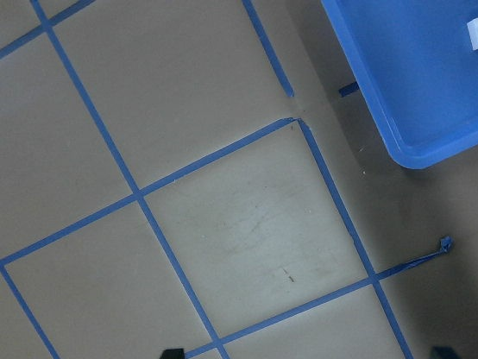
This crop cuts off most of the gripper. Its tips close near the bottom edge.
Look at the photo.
The blue tray @ [440, 97] sits on which side of the fingers, left or right?
(1) right
(2) left
-> (1)
